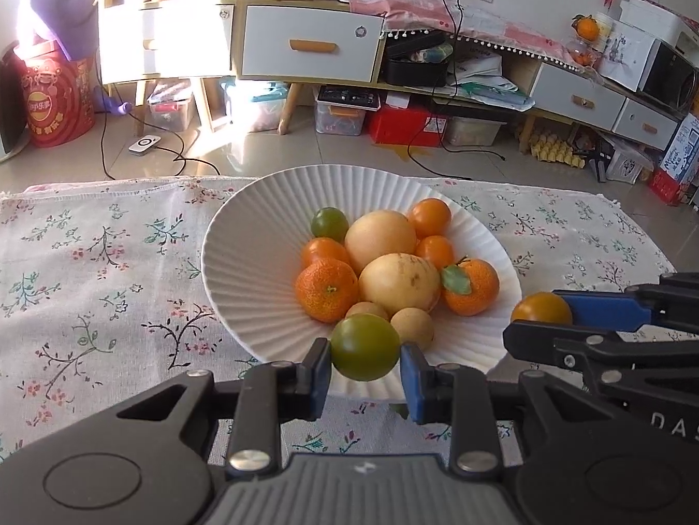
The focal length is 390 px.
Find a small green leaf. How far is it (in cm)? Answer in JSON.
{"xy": [455, 278], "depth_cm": 23.0}
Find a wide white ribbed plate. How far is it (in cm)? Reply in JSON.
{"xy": [257, 236], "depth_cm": 25.6}
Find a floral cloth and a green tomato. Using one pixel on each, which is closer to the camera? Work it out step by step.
Floral cloth: pixel (84, 299), depth ≈ 21.3 cm
Green tomato: pixel (366, 343), depth ≈ 14.5 cm
Depths: 14.5 < 21.3
Answer: green tomato
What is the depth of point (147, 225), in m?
0.282
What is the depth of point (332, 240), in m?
0.261
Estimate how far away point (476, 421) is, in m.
0.073
